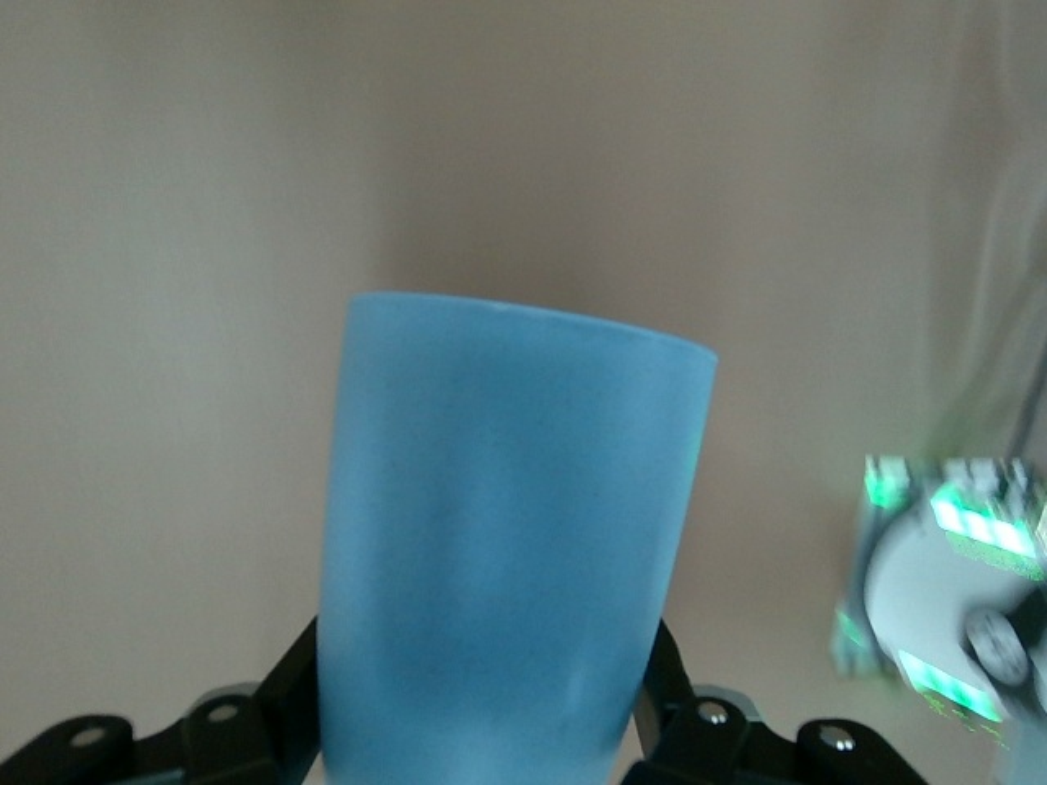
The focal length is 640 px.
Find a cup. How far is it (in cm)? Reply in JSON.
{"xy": [514, 448], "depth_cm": 9.8}
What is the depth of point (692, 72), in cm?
44.8
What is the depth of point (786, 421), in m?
0.517
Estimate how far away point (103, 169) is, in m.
0.351
